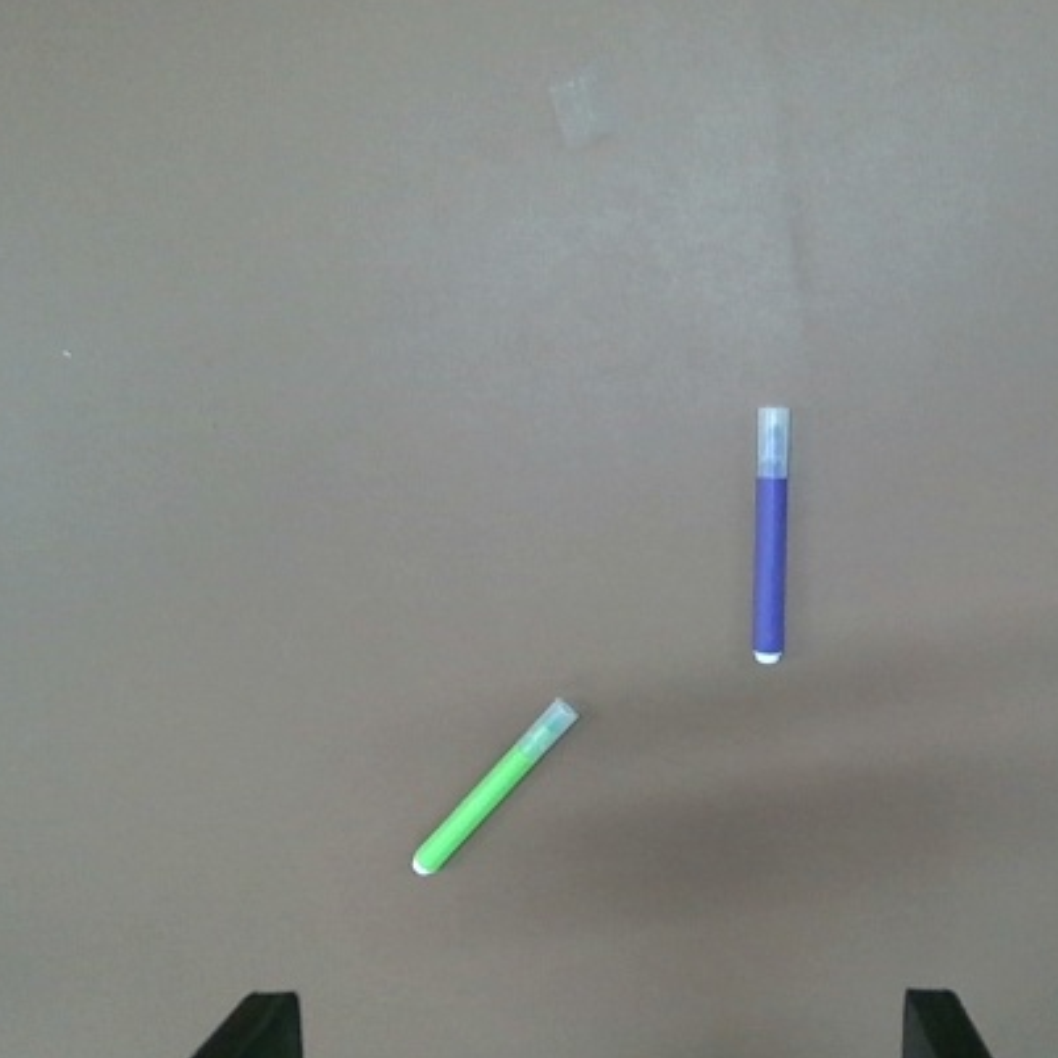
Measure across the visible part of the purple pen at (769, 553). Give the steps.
Real size ~ 13.3 cm
Endpoints: (767, 664), (773, 409)
Size in pixels = sqrt((773 - 767)**2 + (664 - 409)**2) = 255 px
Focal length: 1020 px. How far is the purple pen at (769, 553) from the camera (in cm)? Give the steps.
Distance from the camera = focal length * real size / size in pixels = 1020 * 13.3 / 255 = 53.2 cm
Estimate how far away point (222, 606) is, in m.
0.569
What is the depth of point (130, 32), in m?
0.500
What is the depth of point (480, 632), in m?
0.560
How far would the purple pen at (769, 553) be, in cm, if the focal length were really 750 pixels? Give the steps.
Distance from the camera = focal length * real size / size in pixels = 750 * 13.3 / 255 = 39.1 cm
